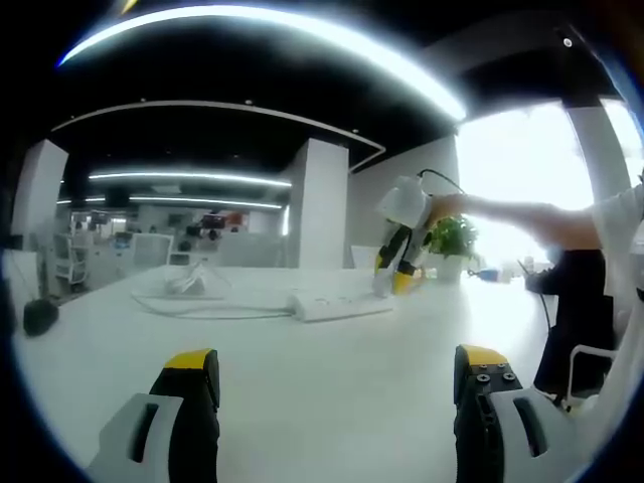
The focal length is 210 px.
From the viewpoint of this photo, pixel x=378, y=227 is 3.1 meters away.
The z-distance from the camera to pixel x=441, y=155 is 2.2 meters.
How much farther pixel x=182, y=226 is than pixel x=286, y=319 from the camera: 3.1 meters.
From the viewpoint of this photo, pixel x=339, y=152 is 3.2 meters away.
